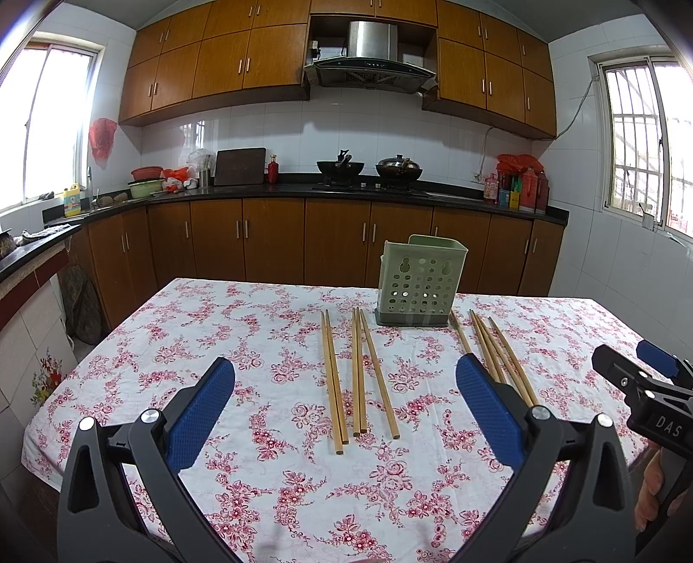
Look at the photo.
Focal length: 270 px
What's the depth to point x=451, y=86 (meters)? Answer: 1.355 m
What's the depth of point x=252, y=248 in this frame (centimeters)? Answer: 156.0 cm
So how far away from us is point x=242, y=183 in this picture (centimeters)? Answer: 185.7 cm
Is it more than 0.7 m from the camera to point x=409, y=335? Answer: No
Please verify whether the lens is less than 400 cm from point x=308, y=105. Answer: Yes
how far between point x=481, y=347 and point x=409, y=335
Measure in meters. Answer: 0.123 m
